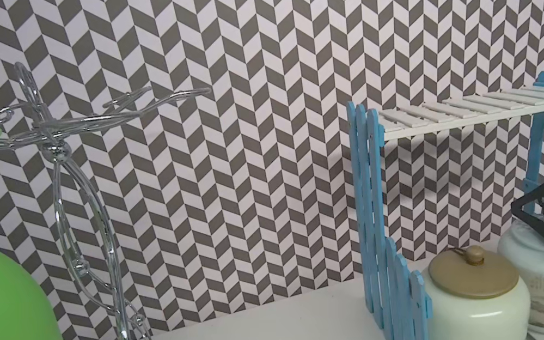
distance from the spot at (266, 82) to the spot at (423, 200) (mm)	331
distance from the spot at (162, 316) to the spot at (67, 277) (mm)	146
distance from the spot at (331, 250) to the spot at (202, 154) (mm)	263
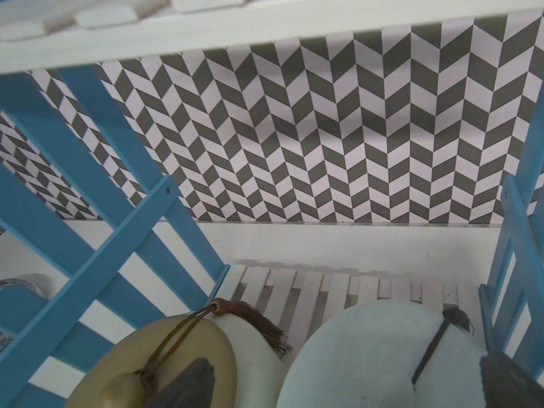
distance from the spot at (121, 144) to the spot at (456, 287) (mm)	326
distance from the spot at (145, 117) to the spot at (120, 386) (mm)	284
distance from the spot at (139, 159) to the spot at (245, 135) (mm)	128
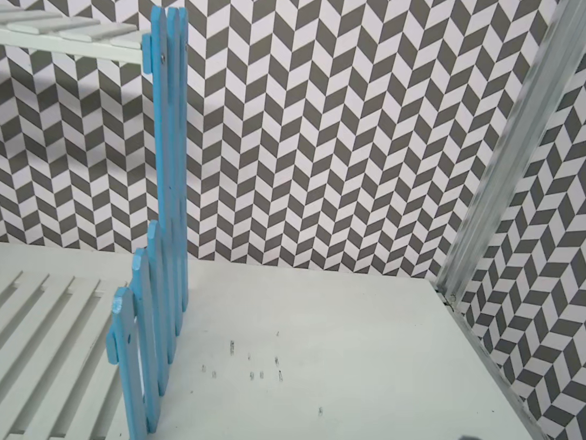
distance from the spot at (25, 69) to the spot at (87, 231) (mm)	199
distance from the spot at (412, 206) to the spot at (502, 221) (mm)	116
distance from the spot at (288, 215) to the spot at (133, 313) (mm)	339
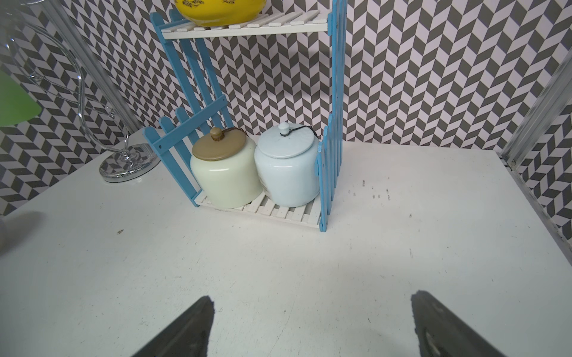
distance from the spot at (501, 87) to the spot at (396, 266) (mm)	424
distance from the spot at (517, 222) to the spot at (501, 267) (mm)	115
distance from the spot at (385, 334) to the spot at (272, 226) (mm)	231
